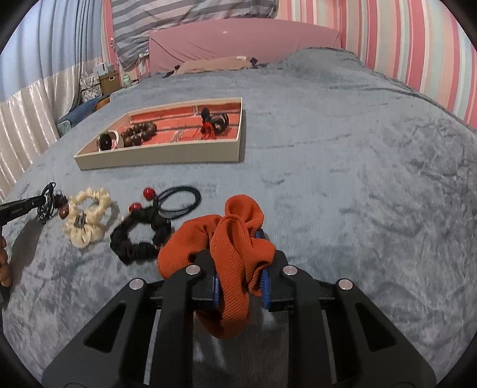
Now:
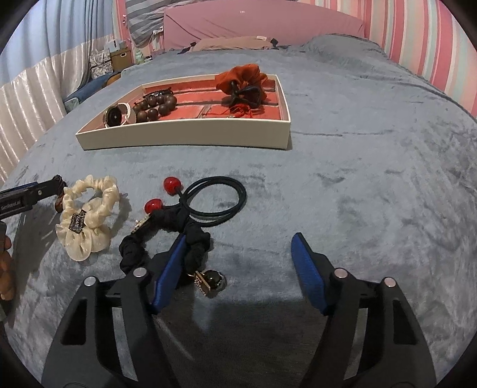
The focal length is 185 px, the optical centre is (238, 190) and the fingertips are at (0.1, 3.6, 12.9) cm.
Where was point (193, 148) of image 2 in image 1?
[167, 166]
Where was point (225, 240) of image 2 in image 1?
[181, 228]
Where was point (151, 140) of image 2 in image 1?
[135, 161]
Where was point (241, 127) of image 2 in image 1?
[202, 148]
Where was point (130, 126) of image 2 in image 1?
[119, 151]
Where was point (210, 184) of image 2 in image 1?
[176, 191]
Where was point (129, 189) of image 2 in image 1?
[118, 198]
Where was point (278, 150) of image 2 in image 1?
[231, 163]
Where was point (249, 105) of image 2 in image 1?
[213, 128]
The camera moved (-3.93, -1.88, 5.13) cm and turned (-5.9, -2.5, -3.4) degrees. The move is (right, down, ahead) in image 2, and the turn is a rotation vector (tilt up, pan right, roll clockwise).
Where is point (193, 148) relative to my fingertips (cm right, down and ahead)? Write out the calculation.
In image 1: (167, 166)
Lens distortion: too large to triangulate
Estimated depth ≈ 20.2 cm
Right of the camera = (x - centre x) * depth / focal length = (193 - 238) * 20.2 / 185 = -4.9 cm
Down from the camera = (y - centre y) * depth / focal length = (148 - 190) * 20.2 / 185 = -4.6 cm
Offset = (right, down, depth) - fingertips = (-4.9, -4.6, 20.2) - (0.1, 3.6, 12.9) = (-5.0, -8.2, 7.3) cm
Is that point where the fingertips would close? no
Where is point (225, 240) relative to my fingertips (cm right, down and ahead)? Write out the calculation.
In image 1: (181, 228)
Lens distortion: too large to triangulate
Estimated depth ≈ 12.7 cm
Right of the camera ≈ -0.9 cm
Down from the camera ≈ 3.6 cm
Offset = (right, down, depth) - fingertips = (-0.9, 3.6, 12.7) - (0.1, 3.6, 12.9) = (-1.0, 0.0, -0.2) cm
Is that point where the fingertips would close? yes
